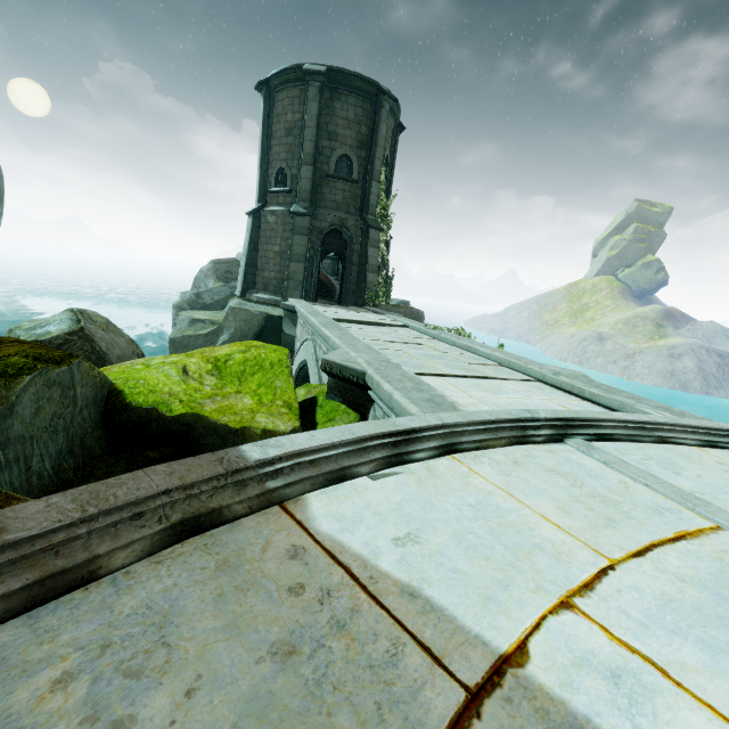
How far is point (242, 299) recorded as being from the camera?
61.1 feet

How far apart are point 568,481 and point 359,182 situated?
1721cm

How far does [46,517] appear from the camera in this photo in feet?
4.89

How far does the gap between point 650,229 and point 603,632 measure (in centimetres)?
7969

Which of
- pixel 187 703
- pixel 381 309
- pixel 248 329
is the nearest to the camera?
pixel 187 703

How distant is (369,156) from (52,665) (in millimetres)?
18866

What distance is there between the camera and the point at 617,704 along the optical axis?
4.09ft

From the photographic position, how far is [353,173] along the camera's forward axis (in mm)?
16812

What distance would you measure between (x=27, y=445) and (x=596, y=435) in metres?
5.05

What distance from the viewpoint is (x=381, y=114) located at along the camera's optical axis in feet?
53.9

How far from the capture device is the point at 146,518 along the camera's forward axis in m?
1.69

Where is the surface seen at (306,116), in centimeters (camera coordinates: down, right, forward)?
(-1060, -246, 1560)

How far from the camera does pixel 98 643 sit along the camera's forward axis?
1225 millimetres

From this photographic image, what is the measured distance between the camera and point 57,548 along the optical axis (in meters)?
1.45

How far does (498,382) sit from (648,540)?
4.17 meters

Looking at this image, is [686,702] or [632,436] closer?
[686,702]

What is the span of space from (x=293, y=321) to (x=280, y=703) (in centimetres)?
1335

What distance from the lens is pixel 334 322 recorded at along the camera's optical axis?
9.53 meters

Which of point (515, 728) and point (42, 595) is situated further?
point (42, 595)

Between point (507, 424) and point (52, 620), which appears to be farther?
point (507, 424)

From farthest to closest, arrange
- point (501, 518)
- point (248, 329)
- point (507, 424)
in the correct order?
point (248, 329) > point (507, 424) > point (501, 518)

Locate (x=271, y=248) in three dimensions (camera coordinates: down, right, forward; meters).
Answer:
(-5.55, -4.45, 17.48)

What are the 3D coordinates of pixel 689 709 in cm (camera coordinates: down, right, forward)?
(119, 113, 126)
